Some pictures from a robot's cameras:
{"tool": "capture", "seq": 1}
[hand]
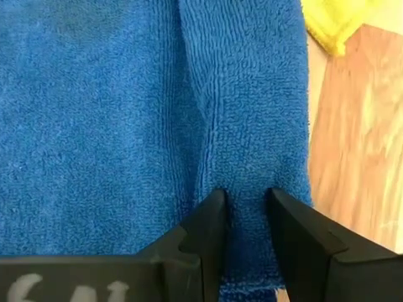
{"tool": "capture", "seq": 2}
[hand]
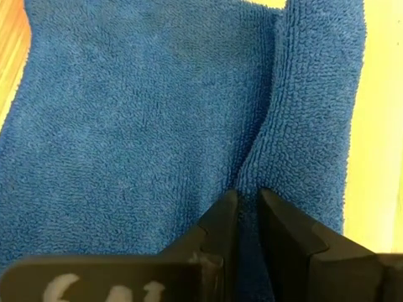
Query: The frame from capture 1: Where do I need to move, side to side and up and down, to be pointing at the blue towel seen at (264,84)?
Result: About 1 centimetre right and 4 centimetres up.
